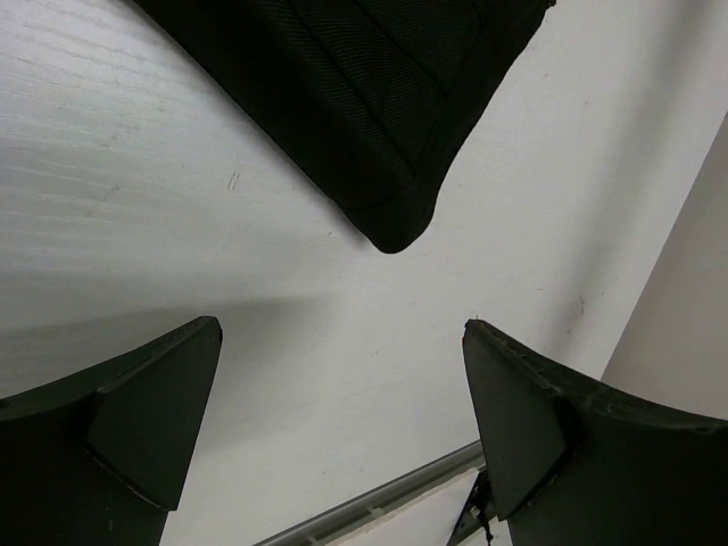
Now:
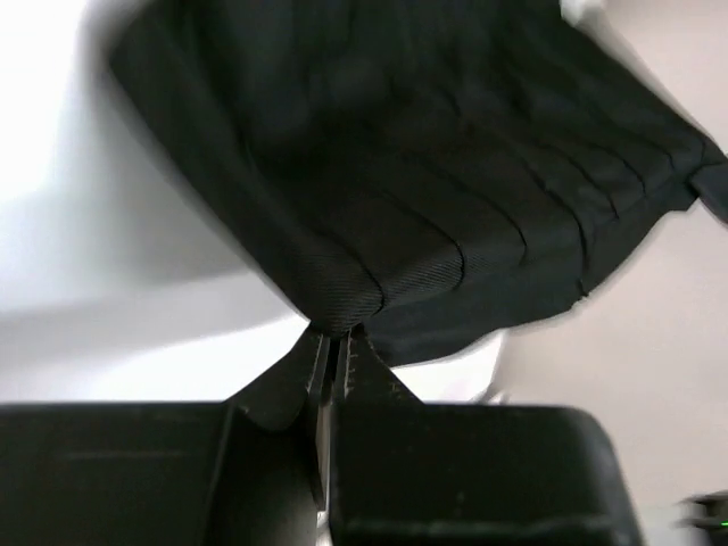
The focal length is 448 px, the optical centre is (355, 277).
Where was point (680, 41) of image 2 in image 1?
out of view
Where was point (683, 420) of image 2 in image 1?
out of view
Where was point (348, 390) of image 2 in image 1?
on the gripper
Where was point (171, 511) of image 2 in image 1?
on the gripper
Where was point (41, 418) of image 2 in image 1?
on the gripper
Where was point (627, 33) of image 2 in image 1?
out of view
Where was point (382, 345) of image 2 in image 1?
moved
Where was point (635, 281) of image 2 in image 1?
out of view
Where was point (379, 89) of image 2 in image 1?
out of view
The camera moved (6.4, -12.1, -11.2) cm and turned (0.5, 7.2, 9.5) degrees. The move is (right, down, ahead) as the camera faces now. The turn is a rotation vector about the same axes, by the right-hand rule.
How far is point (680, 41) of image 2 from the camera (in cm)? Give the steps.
Match in image 1: out of view, so can't triangulate
Depth ≈ 64.9 cm
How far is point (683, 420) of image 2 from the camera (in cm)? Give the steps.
Match in image 1: out of view, so can't triangulate
Depth ≈ 68.8 cm
